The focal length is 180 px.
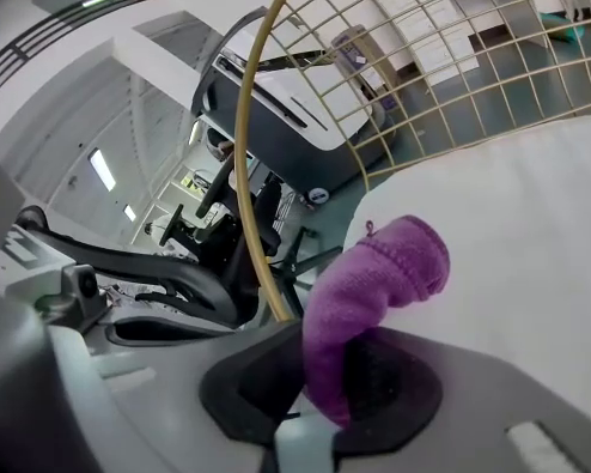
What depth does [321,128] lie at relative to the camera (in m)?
0.806

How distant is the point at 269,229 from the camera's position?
1.867 ft

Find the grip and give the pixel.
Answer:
(398, 395)

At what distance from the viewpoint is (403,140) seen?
32.49 inches

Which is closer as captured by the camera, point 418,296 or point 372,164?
point 418,296

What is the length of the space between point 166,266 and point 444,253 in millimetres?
535

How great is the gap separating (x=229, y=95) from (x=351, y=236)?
98.1 cm

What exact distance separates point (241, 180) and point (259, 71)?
0.827 meters

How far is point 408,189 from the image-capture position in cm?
15.8

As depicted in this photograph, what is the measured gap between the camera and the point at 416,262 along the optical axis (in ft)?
0.232

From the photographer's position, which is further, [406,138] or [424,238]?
[406,138]

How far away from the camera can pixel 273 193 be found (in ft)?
2.263

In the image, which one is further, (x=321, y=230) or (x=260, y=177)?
(x=260, y=177)

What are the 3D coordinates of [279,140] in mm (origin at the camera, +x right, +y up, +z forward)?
(-98, 511, 906)

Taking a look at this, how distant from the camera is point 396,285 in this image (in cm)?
7.1

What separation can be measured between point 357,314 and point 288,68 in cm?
95.2

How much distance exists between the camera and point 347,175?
98.2 cm

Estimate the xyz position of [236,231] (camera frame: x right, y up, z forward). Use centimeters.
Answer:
(-23.3, 1.8, 70.5)
